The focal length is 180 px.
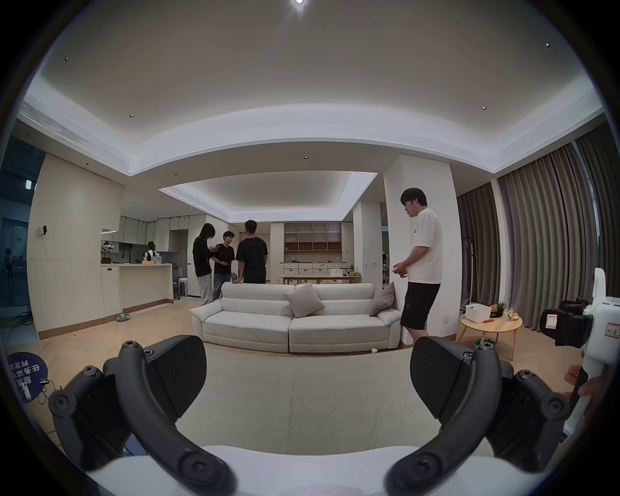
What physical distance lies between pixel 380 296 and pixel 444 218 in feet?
4.183

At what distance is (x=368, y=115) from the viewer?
1.703m

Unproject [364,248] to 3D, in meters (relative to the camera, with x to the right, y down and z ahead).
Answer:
(1.194, -0.014, 3.897)

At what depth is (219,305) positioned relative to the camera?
250.7 centimetres

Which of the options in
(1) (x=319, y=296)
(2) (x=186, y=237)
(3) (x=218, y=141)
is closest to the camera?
(3) (x=218, y=141)

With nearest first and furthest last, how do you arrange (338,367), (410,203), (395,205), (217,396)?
(217,396) < (338,367) < (410,203) < (395,205)

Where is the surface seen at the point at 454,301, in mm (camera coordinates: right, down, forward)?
(1810, 659, 1769)

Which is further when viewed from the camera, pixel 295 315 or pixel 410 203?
pixel 295 315

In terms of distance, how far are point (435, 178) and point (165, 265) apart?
5.448 m

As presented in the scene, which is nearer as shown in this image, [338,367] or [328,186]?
[338,367]

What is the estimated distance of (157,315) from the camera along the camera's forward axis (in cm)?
258.0

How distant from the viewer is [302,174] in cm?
331.0

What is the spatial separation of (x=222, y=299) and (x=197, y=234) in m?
3.007

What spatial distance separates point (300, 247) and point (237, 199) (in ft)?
8.296

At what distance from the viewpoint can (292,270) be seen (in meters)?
6.006

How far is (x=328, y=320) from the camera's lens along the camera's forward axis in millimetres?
2172

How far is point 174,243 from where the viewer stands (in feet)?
15.948

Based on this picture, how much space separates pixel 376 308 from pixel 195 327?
92.92 inches

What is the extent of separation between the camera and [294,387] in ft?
2.450

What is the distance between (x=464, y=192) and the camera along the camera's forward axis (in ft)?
9.092

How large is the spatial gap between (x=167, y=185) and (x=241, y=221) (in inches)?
138.97

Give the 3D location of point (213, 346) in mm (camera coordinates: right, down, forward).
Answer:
(-1223, 1242, 1908)

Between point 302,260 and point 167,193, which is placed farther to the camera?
point 302,260
